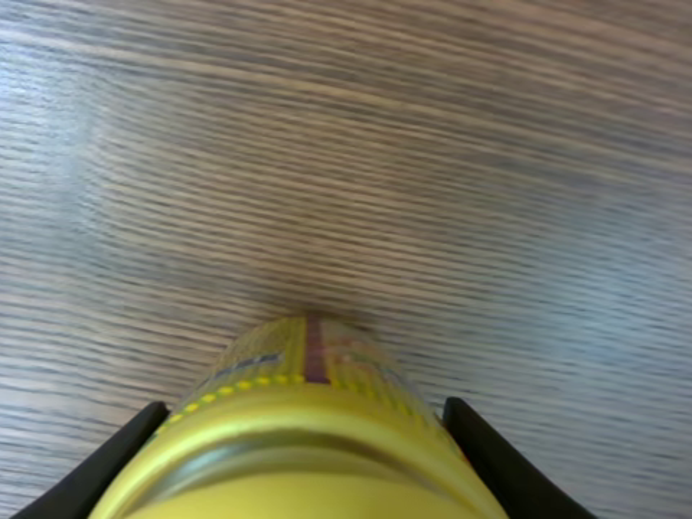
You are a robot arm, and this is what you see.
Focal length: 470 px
Depth to the surface at (159, 88), please. Give it in metres.
0.112 m
Compute the norm of the vector from the surface at (159, 88) to the surface at (71, 389). Give it in metres.
0.084 m
Where along the depth axis is the surface at (191, 307), counting from the camera? Give it in metres.
0.123 m
